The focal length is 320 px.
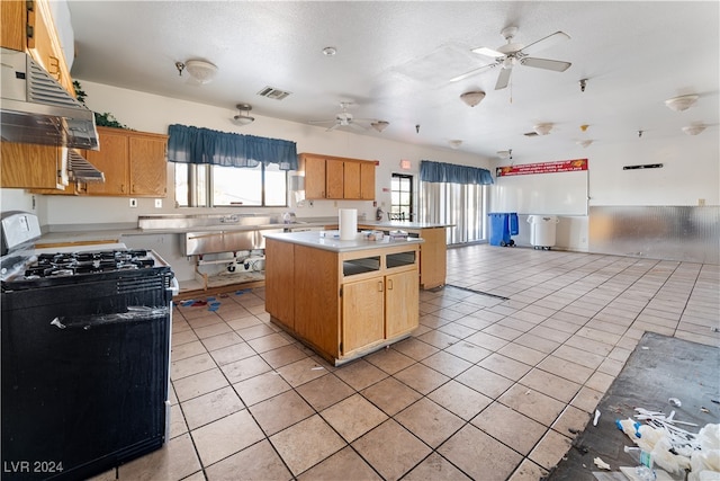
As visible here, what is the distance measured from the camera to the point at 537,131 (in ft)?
19.7

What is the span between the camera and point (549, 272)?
5941 mm

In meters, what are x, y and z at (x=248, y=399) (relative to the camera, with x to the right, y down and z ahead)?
(-0.73, 1.04, 2.07)

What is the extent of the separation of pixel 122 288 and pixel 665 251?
9991 millimetres

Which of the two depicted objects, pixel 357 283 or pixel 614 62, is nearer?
pixel 357 283

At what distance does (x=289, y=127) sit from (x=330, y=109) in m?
1.00

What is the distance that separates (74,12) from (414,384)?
12.9ft

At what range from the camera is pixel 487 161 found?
397 inches

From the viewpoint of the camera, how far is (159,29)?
2.79m

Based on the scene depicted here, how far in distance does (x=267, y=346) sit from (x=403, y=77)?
331 centimetres

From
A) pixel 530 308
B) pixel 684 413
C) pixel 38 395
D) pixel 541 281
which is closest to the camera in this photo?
pixel 38 395

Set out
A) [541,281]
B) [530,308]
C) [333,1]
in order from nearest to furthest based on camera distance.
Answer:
[333,1], [530,308], [541,281]

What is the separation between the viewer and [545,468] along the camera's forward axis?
1530mm

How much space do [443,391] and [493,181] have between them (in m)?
9.25

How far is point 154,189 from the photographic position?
4.14m

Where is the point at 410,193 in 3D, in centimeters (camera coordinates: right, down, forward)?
(127, -120, 807)

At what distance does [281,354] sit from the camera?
268 cm

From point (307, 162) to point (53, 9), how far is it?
146 inches

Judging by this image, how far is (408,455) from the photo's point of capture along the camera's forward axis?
5.27 feet

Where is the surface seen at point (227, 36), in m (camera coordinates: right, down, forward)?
(-1.20, -1.84, 2.87)

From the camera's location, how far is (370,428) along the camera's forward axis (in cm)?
180

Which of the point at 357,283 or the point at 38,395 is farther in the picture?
the point at 357,283

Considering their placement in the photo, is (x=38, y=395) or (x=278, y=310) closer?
(x=38, y=395)
